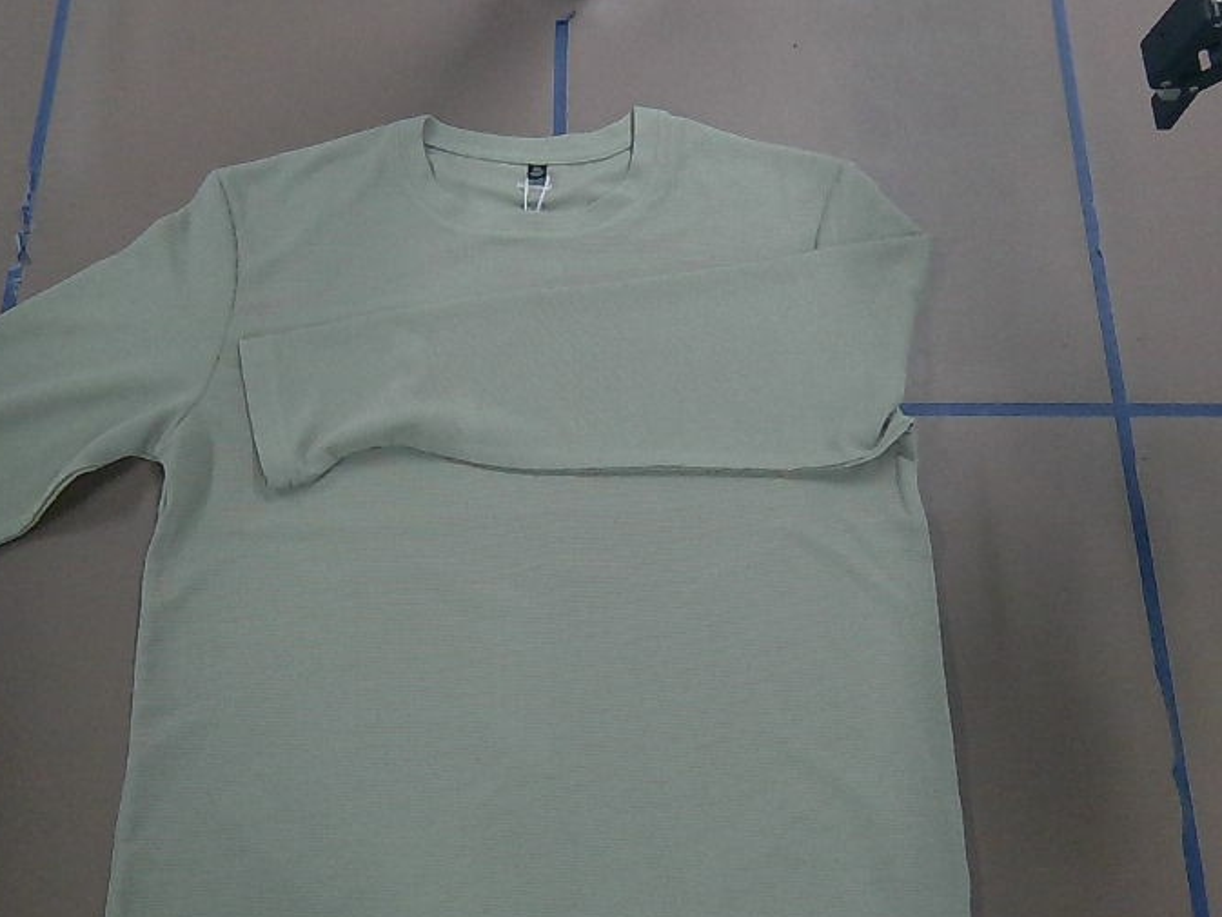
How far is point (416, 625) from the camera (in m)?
0.84
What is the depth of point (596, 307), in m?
0.92
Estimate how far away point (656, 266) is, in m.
0.93
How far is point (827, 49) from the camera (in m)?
1.02
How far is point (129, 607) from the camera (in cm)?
84.2
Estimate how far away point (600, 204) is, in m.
0.95
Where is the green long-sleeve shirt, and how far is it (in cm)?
(525, 638), 83.4 cm
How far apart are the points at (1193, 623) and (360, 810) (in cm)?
56.2
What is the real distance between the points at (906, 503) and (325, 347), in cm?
42.2
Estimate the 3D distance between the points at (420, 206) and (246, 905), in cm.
51.5
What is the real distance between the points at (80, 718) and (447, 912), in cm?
26.9
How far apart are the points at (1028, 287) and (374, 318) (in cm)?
48.0
